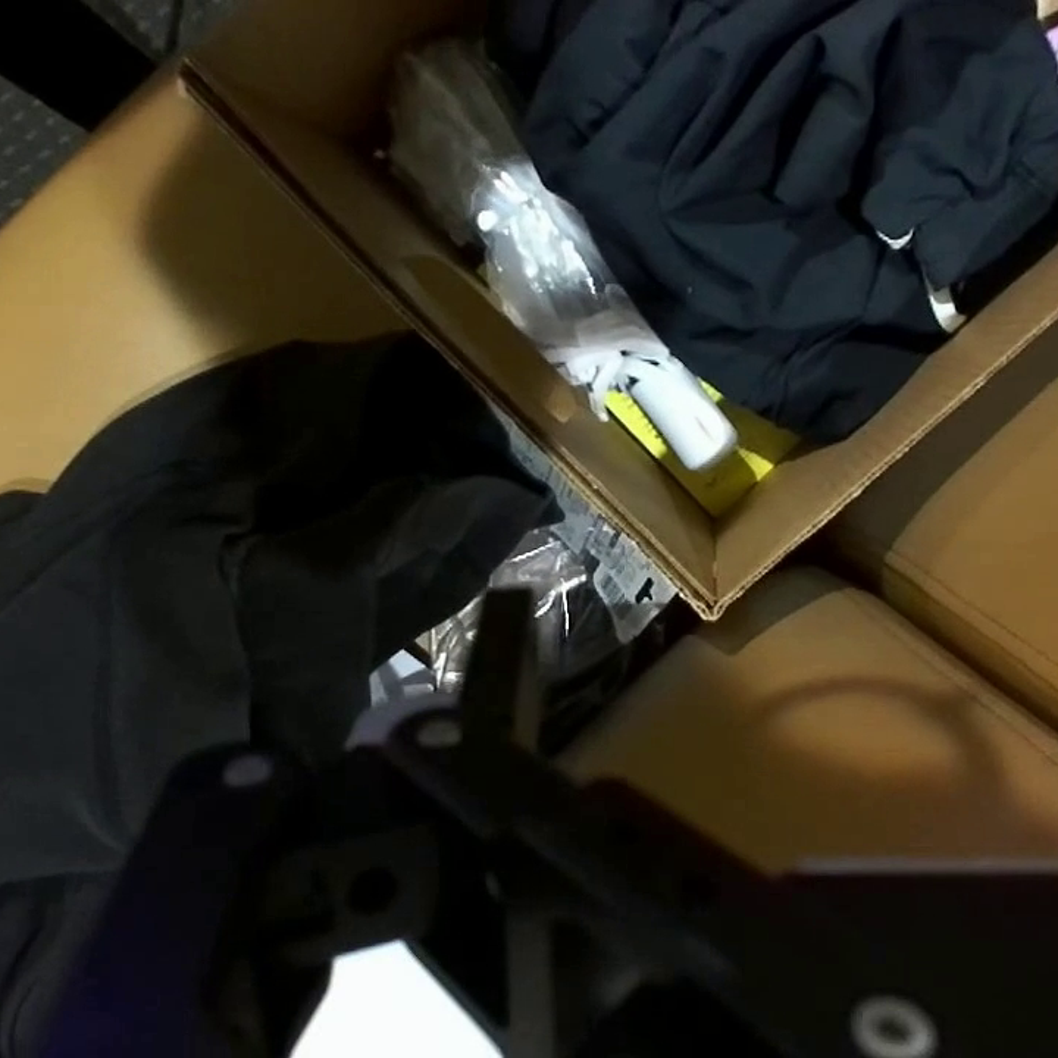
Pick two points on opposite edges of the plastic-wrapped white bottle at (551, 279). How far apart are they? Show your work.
True span ~ 19.3 cm
Edges: (402, 59), (632, 399)
Span in pixels = sqrt((632 - 402)**2 + (399 - 59)**2) = 410 px
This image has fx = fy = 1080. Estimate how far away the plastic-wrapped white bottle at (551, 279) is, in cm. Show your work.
Depth = focal length * true span / span in pixels = 1080 * 19.3 / 410 = 50.8 cm
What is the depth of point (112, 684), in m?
0.463
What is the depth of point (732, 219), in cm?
46.1
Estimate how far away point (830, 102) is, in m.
0.426
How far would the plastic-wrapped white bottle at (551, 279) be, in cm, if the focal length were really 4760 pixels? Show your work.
Depth = focal length * true span / span in pixels = 4760 * 19.3 / 410 = 224.1 cm
